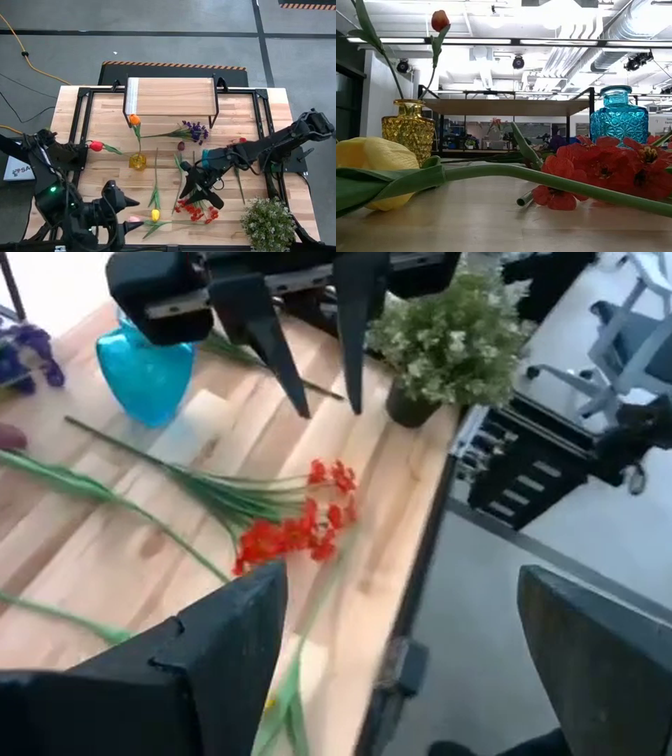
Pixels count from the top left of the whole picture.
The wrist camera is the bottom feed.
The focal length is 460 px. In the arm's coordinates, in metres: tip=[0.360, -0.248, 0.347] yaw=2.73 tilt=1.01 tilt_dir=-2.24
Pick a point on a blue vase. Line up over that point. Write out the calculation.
Blue vase: at (146, 372)
Spot straight below the gripper: (225, 751)
Error right in the image ≈ -0.142 m
Error up in the image ≈ 0.310 m
Image right, in the arm's axes = (cos(yaw), sin(yaw)) = (cos(2.73), sin(2.73)) = (-0.916, 0.400)
Image up, in the arm's axes = (-sin(yaw), cos(yaw)) = (-0.400, -0.916)
Move = error right * image right + error up * image up = -0.142 * (-0.916, 0.400) + 0.310 * (-0.400, -0.916) = (0.006, -0.341) m
Target = tip + move = (0.360, -0.248) + (0.006, -0.341) = (0.366, -0.589) m
Distance to move = sqrt(0.006^2 + (-0.341)^2) = 0.341 m
Lined up before moving (within 0.02 m)? 0.341 >= 0.02, so no
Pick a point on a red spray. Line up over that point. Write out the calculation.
Red spray: at (291, 525)
Spot straight below the gripper: (225, 751)
Error right in the image ≈ 0.024 m
Error up in the image ≈ 0.199 m
Image right, in the arm's axes = (cos(yaw), sin(yaw)) = (cos(2.73), sin(2.73)) = (-0.916, 0.400)
Image up, in the arm's axes = (-sin(yaw), cos(yaw)) = (-0.400, -0.916)
Move = error right * image right + error up * image up = 0.024 * (-0.916, 0.400) + 0.199 * (-0.400, -0.916) = (-0.102, -0.173) m
Target = tip + move = (0.360, -0.248) + (-0.102, -0.173) = (0.258, -0.421) m
Distance to move = sqrt((-0.102)^2 + (-0.173)^2) = 0.201 m
Lined up before moving (within 0.02 m)? 0.201 >= 0.02, so no
